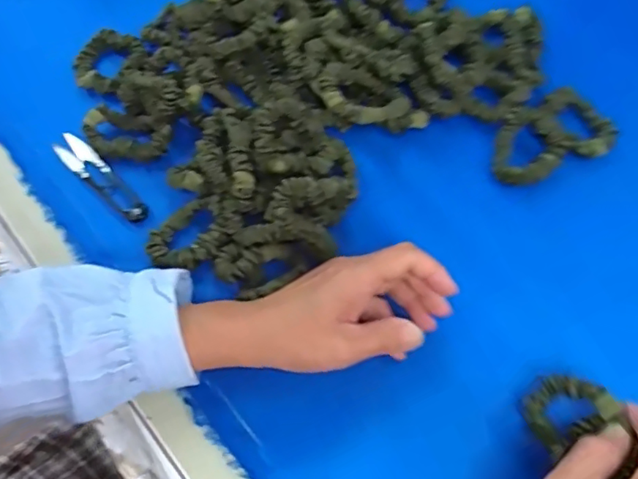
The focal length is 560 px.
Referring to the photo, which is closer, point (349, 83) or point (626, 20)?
point (349, 83)

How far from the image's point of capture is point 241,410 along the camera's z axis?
1.317 ft

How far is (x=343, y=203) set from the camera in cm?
44.5

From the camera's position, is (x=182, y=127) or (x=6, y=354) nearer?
(x=6, y=354)

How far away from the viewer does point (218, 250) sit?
42.8 centimetres

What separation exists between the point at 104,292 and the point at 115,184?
115mm

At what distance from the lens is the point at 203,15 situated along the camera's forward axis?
1.532 ft

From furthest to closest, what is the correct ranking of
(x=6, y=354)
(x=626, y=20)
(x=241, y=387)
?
(x=626, y=20) → (x=241, y=387) → (x=6, y=354)

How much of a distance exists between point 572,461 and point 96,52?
1.579 feet

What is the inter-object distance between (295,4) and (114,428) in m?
0.364

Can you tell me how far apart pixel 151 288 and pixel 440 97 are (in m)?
0.269

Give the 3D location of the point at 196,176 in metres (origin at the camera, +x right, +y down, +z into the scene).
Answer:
(-0.096, -0.049, 0.440)

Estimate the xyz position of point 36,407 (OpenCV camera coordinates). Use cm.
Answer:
(-18.0, 10.7, 36.1)

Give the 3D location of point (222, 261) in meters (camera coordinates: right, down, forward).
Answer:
(-0.072, 0.016, 0.421)

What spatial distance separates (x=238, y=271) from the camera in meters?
0.412

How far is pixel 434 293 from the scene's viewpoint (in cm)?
40.6

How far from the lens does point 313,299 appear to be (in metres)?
0.363

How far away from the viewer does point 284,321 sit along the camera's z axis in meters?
0.363

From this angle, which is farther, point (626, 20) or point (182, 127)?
point (626, 20)

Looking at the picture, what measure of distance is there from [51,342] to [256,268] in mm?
148

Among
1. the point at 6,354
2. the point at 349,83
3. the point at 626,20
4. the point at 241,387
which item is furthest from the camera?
the point at 626,20

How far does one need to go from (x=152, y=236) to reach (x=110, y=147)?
8.4 cm

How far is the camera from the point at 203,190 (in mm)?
439
